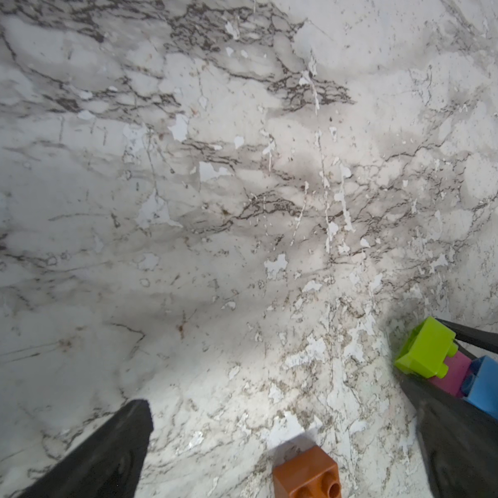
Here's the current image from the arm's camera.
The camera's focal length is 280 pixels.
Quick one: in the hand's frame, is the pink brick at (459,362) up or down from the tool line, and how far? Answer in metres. It's 0.052 m down in the gripper's frame.
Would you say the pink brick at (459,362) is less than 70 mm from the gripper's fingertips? No
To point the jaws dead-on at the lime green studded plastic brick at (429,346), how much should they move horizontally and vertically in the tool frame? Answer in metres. You'd move 0.096 m right and 0.043 m down.
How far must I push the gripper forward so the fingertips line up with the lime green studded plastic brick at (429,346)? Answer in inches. 2.9 in more.
